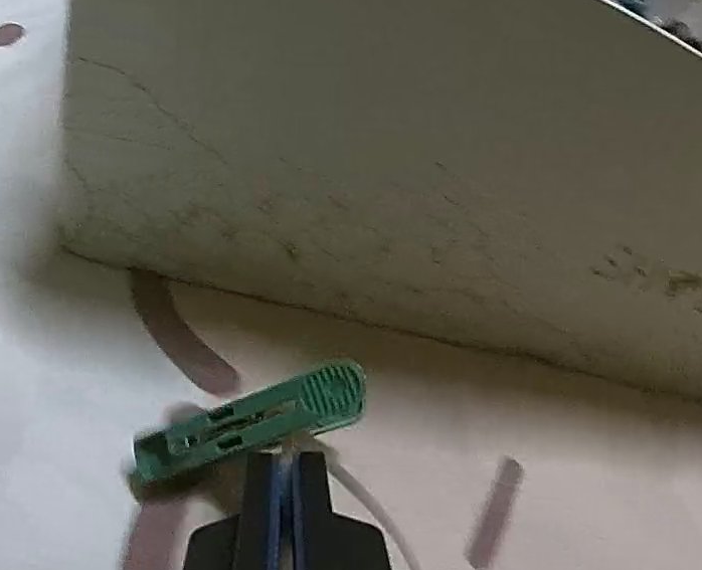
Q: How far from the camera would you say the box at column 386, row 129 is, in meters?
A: approx. 0.134 m
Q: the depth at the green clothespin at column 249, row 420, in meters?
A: approx. 0.128 m
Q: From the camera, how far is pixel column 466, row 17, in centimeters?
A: approx. 11.3 cm
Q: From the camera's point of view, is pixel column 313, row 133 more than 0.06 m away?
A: yes
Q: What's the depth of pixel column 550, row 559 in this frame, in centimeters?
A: approx. 14.7 cm
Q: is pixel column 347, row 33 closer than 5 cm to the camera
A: no
